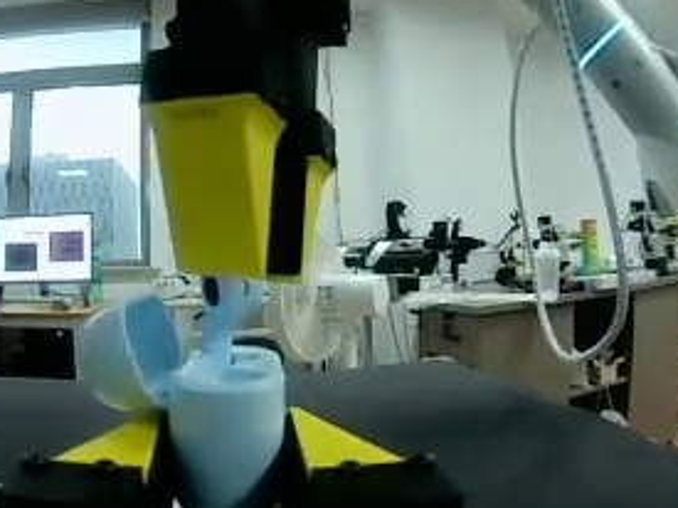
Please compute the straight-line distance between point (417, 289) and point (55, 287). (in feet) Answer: 5.0ft
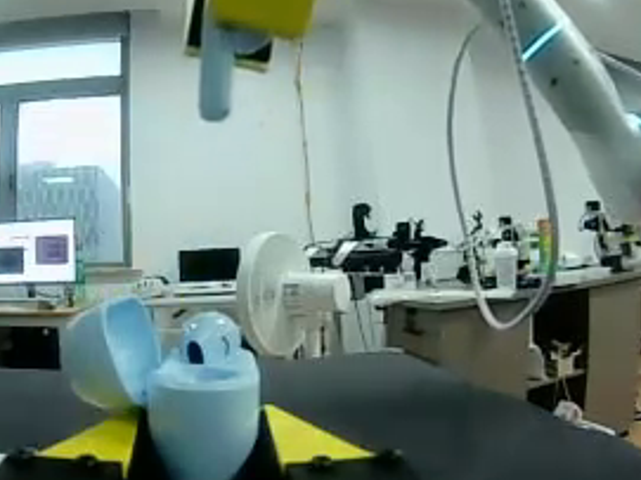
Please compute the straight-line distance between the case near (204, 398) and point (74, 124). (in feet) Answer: 10.2ft
